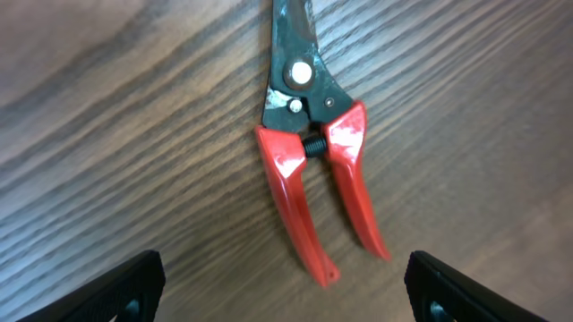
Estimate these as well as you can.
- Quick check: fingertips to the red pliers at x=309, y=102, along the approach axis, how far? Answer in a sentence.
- Measured along the approach axis, the fingertips are short of the red pliers by 6 centimetres.
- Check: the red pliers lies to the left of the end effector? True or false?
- False.
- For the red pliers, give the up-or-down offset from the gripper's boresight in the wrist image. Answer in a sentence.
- According to the wrist camera, the red pliers sit relative to the claw's center line at 4 centimetres up.
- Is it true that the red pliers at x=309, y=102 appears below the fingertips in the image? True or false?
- False.
